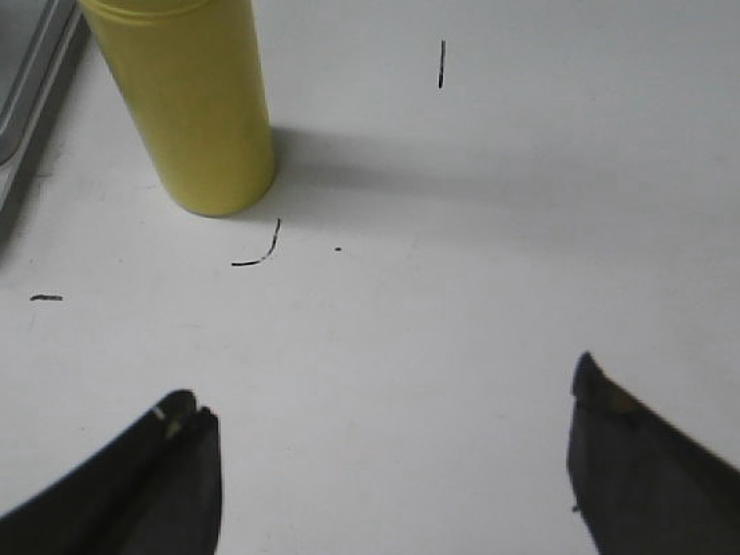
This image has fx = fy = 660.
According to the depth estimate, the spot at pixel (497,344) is 339 mm from the camera.
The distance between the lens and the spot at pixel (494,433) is 320 mm.
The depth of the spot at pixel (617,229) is 370 mm.
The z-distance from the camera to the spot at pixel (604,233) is 369 mm.
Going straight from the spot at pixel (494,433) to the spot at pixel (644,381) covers 82 mm.
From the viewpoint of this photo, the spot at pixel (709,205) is 379 mm away.
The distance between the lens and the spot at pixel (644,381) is 334 mm.
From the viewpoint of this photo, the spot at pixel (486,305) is 348 mm away.
